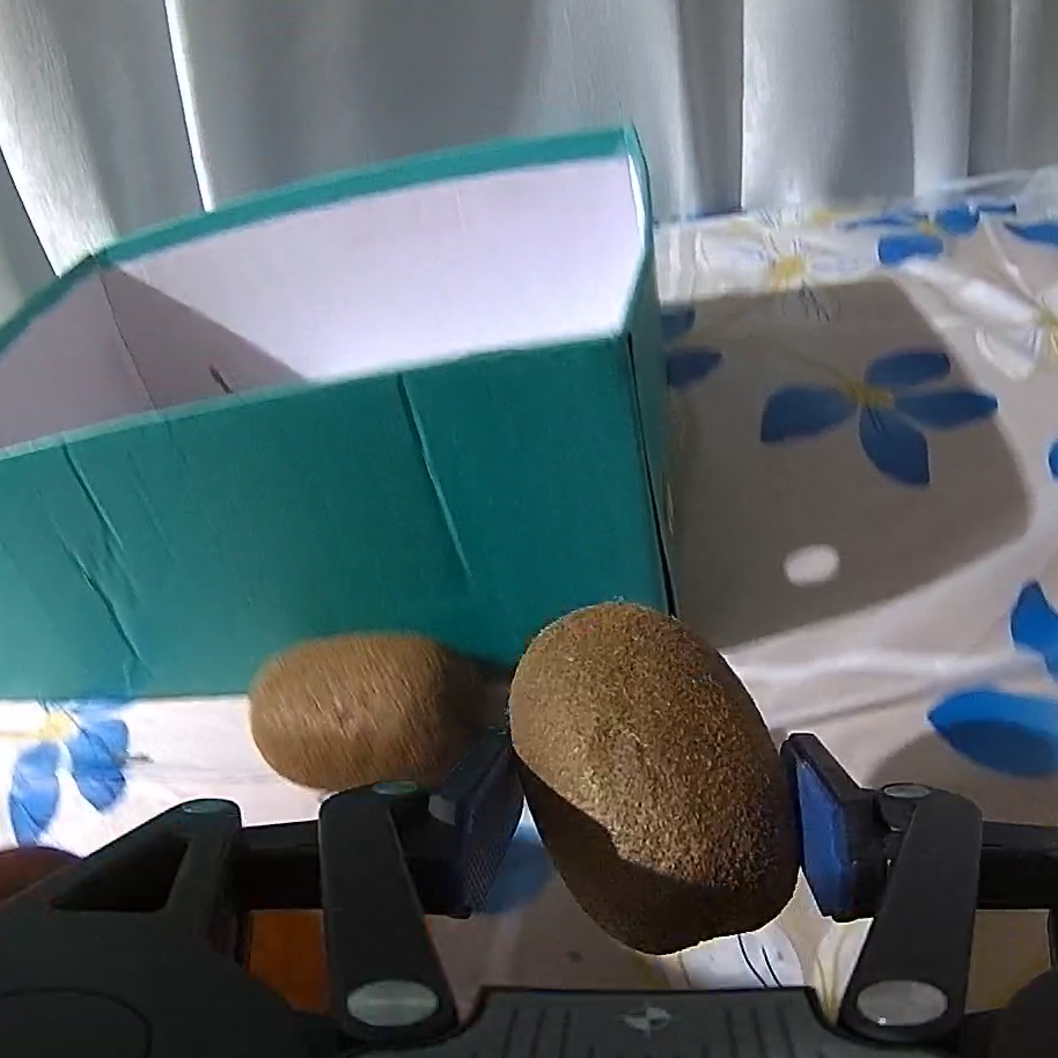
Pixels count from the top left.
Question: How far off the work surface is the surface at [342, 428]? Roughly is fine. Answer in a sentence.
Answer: Relative to the work surface, the height of the surface at [342, 428] is 97 millimeters.

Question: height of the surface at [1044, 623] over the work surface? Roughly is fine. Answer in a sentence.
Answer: Relative to the work surface, the height of the surface at [1044, 623] is 0 millimeters.

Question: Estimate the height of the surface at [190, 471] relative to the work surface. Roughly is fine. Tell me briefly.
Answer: The surface at [190, 471] is 92 millimeters above the work surface.

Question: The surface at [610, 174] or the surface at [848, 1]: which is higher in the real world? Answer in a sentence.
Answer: Of the surface at [610, 174] and the surface at [848, 1], the surface at [848, 1] is higher.

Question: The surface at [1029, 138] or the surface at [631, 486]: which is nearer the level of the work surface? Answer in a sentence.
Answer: Of the surface at [1029, 138] and the surface at [631, 486], the surface at [1029, 138] is lower.

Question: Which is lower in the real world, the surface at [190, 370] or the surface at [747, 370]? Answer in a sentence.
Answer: Of the surface at [190, 370] and the surface at [747, 370], the surface at [747, 370] is lower.

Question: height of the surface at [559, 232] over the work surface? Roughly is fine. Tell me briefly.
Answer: The surface at [559, 232] is 63 millimeters above the work surface.

